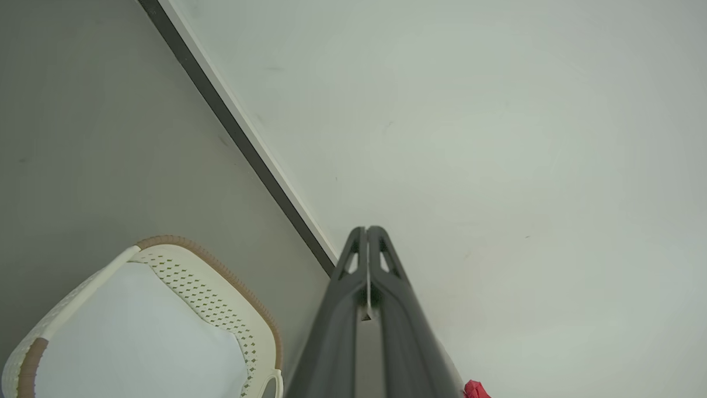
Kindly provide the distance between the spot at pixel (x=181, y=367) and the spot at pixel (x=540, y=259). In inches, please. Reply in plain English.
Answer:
The distance separating the spot at pixel (x=181, y=367) and the spot at pixel (x=540, y=259) is roughly 33 inches.
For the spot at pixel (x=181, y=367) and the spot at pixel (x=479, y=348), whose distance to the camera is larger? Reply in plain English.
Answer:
Comparing how far the spot at pixel (x=181, y=367) and the spot at pixel (x=479, y=348) are from the camera, the farther is the spot at pixel (x=479, y=348).
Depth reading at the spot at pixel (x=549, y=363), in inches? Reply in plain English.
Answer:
The spot at pixel (x=549, y=363) is at a depth of 38 inches.
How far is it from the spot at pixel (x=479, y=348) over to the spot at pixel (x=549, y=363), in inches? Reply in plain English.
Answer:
The spot at pixel (x=549, y=363) lies at a distance from the spot at pixel (x=479, y=348) of about 11 inches.
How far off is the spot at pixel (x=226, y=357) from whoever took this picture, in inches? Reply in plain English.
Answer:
From the lens, the spot at pixel (x=226, y=357) is about 18 inches away.
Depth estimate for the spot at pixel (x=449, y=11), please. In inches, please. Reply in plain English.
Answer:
The spot at pixel (x=449, y=11) has a depth from the camera of 20 inches.
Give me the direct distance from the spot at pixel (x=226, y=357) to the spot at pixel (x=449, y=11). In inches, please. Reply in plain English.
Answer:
distance from the spot at pixel (x=226, y=357) to the spot at pixel (x=449, y=11) is roughly 28 inches
